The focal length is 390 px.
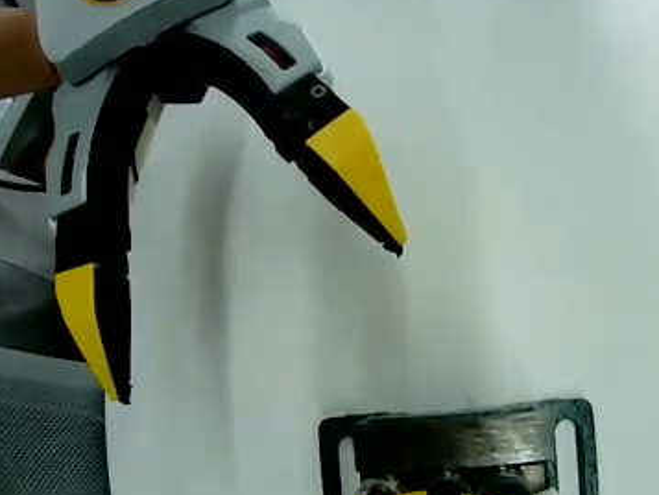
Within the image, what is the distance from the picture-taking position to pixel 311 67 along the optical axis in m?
0.130

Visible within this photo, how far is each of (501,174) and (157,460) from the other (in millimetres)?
283

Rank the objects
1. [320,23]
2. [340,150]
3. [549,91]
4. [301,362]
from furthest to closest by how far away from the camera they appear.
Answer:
[320,23] > [549,91] > [301,362] > [340,150]

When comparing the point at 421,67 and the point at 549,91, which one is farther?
the point at 421,67

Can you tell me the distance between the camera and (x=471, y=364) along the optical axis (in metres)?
0.175

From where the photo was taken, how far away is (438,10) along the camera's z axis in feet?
0.973

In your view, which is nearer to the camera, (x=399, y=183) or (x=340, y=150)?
(x=340, y=150)

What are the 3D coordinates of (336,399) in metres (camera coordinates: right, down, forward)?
(0.002, 0.078, 0.192)

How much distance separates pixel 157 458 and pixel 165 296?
0.358 feet

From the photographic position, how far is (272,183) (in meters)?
0.263

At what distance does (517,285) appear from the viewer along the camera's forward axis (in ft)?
0.602

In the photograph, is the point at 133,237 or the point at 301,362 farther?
the point at 133,237

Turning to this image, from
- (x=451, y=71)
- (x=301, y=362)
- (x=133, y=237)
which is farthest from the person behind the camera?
(x=133, y=237)

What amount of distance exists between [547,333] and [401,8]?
12.06 inches

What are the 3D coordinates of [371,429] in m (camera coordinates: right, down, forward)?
(0.015, 0.074, 0.146)

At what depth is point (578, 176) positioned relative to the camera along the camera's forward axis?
0.643 ft

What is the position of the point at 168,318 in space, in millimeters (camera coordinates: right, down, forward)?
(-112, 43, 251)

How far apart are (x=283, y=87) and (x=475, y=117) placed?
155 millimetres

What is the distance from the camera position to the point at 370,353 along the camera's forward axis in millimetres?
195

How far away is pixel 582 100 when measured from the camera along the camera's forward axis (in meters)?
0.217

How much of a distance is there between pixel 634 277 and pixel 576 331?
4.8 centimetres

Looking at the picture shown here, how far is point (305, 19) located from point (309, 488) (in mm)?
389

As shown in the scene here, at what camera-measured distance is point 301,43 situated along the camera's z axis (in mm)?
133
